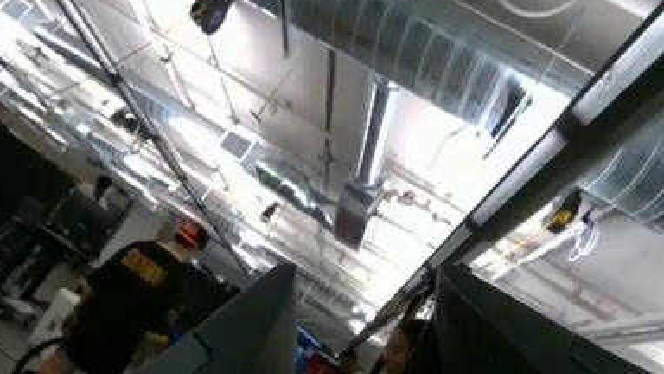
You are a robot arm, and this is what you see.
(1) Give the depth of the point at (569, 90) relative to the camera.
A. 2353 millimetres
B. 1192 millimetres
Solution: A
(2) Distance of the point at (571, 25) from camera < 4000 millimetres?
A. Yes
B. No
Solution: A
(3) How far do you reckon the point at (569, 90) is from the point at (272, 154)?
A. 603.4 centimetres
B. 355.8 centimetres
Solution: B
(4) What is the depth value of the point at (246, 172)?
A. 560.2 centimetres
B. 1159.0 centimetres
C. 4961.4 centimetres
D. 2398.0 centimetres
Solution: A
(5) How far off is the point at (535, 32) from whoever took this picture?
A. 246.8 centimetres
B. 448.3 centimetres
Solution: A
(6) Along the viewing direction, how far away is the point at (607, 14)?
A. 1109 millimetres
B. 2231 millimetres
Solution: B
